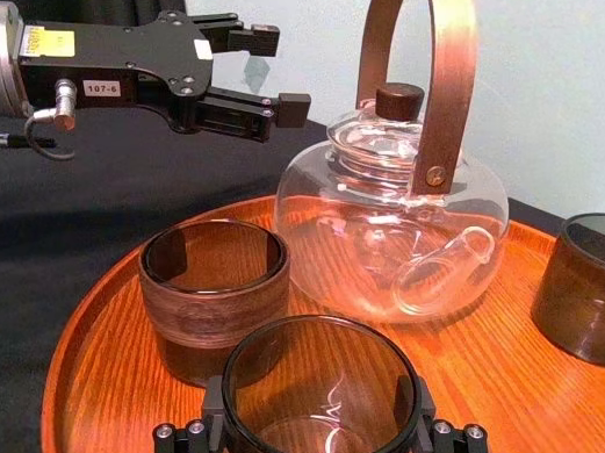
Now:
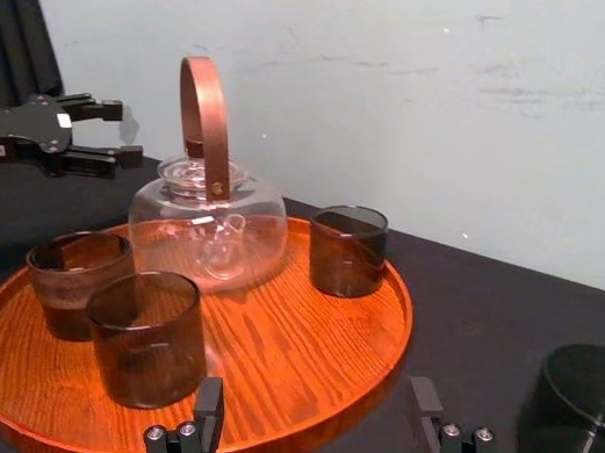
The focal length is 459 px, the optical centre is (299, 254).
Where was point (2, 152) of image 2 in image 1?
[117, 92]
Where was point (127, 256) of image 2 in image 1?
[282, 274]
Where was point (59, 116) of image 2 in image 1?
[197, 44]
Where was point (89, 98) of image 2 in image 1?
[236, 20]
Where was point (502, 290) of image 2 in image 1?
out of view
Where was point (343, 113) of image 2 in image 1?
[576, 65]
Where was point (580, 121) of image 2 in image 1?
out of view
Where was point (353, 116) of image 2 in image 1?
[595, 71]
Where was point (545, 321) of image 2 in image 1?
out of view
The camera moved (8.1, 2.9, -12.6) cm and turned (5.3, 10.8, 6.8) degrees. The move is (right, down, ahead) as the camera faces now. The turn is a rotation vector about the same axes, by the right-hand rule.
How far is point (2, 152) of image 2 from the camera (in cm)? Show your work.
Match in image 1: (117, 92)
Lens distortion: small
With the camera's turn undone = (117, 92) rotated by (-5.3, -10.8, -6.8) degrees = (-3, 154)
Parallax in x = -3 - 2 = -5 px, too small to triangulate
Depth by eye ≈ 35.6 cm
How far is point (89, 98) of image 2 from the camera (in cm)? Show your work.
Match in image 1: (236, 20)
Lens distortion: small
With the camera's turn undone = (236, 20) rotated by (-5.3, -10.8, -6.8) degrees = (124, 75)
Parallax in x = 124 - 89 = 35 px
Pixels from centre = 124 - 299 = -175 px
Depth = (focal length · move right - pixels from centre · move ahead) / parallax = (459 · 8.1 - (-175) · (-12.6)) / 35 = (3717.9 - 2205) / 35 = 1512.9 / 35 = 43.2 cm
